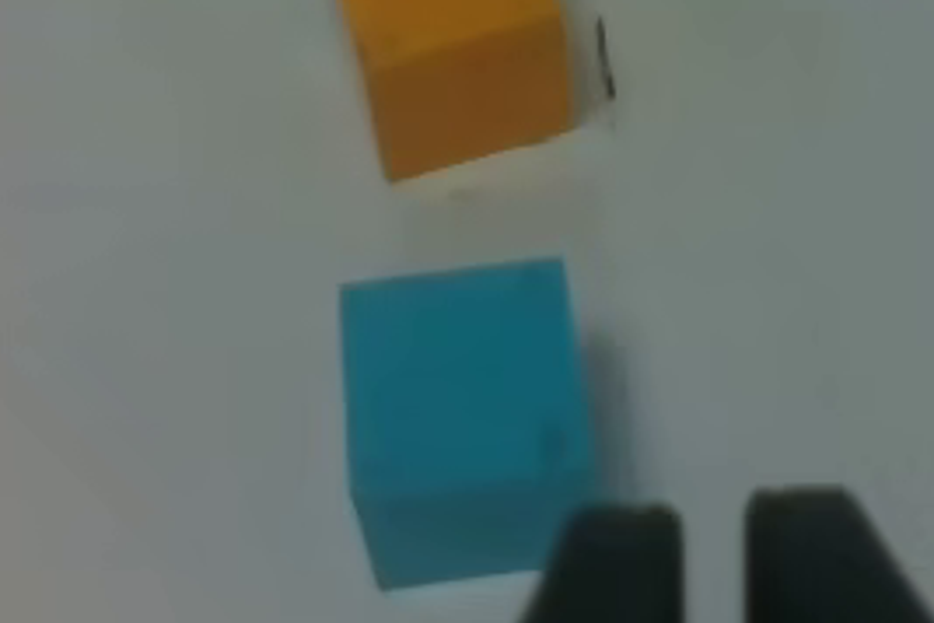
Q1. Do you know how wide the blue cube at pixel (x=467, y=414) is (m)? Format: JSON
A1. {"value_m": 0.040}

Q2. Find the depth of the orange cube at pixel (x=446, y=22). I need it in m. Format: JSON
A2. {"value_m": 0.399}

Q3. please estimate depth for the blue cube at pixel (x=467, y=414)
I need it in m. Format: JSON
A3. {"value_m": 0.352}

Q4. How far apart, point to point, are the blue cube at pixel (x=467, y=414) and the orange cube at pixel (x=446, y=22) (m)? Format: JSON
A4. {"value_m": 0.081}

